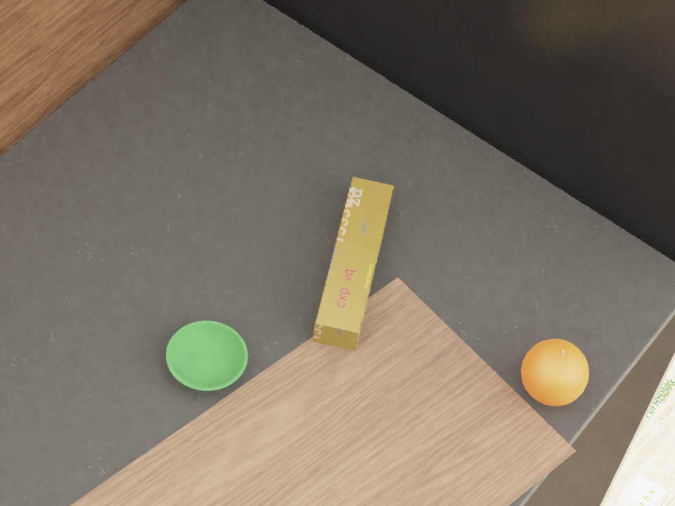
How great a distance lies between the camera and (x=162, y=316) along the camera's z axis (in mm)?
1687

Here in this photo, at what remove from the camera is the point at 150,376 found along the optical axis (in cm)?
164.6

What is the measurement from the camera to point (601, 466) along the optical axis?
2.155 meters

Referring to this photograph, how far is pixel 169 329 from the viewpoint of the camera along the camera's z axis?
66.09 inches

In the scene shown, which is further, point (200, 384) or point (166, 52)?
point (166, 52)

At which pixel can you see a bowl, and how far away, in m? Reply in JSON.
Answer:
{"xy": [207, 355], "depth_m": 1.660}

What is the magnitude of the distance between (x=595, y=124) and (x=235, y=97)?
0.407 meters

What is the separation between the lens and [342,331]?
165.7cm

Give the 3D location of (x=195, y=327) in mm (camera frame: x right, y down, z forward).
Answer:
(-143, 75, 1664)

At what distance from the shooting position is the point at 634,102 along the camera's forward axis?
65.91 inches

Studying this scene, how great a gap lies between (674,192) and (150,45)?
0.614 meters

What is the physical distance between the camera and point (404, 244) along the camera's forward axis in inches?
69.50

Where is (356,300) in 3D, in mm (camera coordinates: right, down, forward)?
(20, 48, 1675)

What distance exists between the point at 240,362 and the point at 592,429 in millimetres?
637

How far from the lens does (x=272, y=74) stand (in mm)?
1886

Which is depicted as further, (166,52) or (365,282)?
(166,52)

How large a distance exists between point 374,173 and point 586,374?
1.124ft

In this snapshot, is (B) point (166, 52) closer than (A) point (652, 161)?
No
